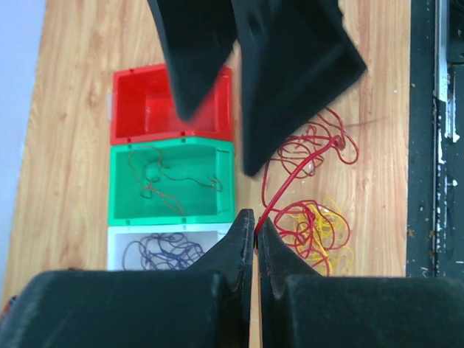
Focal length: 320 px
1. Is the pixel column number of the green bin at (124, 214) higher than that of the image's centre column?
no
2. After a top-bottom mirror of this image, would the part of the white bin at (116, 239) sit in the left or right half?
left
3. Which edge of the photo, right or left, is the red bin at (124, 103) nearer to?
left
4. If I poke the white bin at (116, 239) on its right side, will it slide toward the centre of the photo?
no
